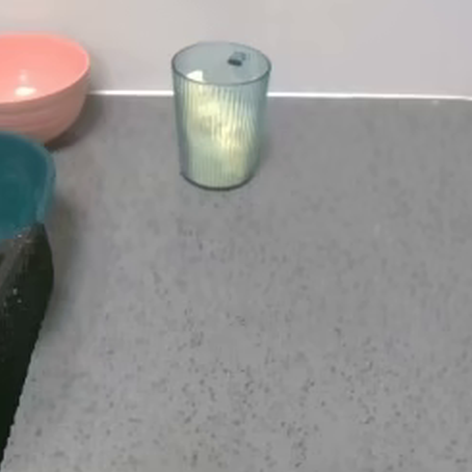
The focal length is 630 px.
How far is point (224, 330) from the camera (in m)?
0.454
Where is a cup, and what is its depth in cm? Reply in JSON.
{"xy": [220, 114], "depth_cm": 51.7}
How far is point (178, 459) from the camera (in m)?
0.376
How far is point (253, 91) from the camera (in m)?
0.510
